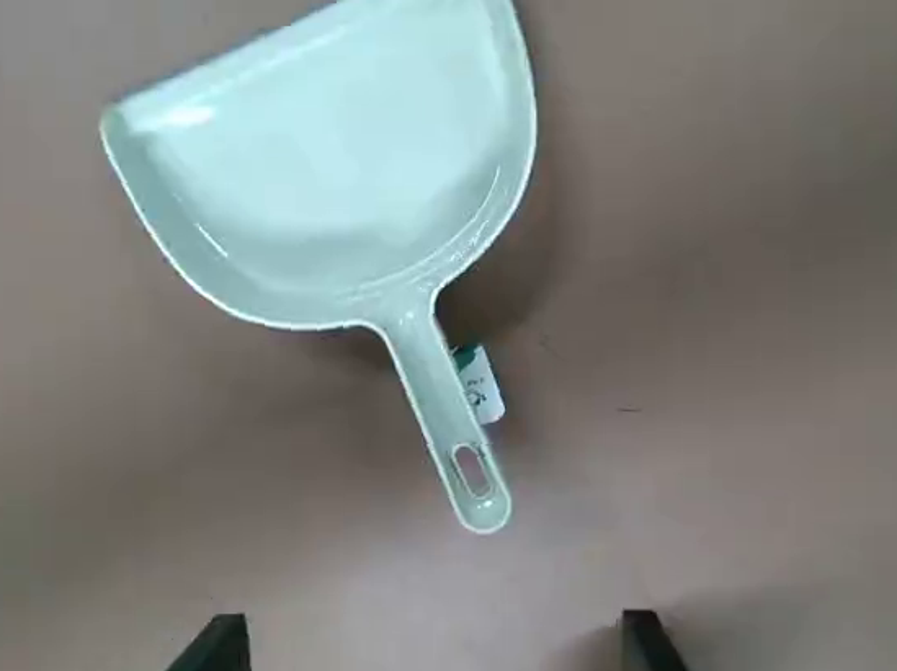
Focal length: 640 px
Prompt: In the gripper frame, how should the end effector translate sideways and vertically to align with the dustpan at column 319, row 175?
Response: 3.3 inches left; 6.2 inches up

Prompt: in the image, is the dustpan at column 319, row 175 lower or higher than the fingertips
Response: Higher

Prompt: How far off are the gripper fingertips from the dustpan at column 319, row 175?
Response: Approx. 11.6 inches

